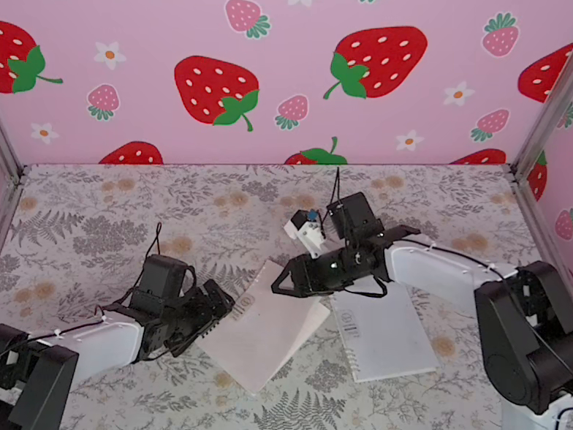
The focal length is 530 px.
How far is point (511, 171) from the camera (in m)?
1.259
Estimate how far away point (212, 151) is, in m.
1.240
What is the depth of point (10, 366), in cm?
52.4
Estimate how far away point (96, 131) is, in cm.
119.3
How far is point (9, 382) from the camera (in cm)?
52.4
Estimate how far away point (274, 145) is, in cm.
122.4
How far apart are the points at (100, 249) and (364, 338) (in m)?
0.548
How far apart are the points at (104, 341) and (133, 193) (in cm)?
63.4
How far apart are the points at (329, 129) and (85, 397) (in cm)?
74.6
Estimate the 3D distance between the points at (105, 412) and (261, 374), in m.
0.266
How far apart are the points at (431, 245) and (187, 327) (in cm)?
38.6
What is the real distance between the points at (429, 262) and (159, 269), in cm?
36.1
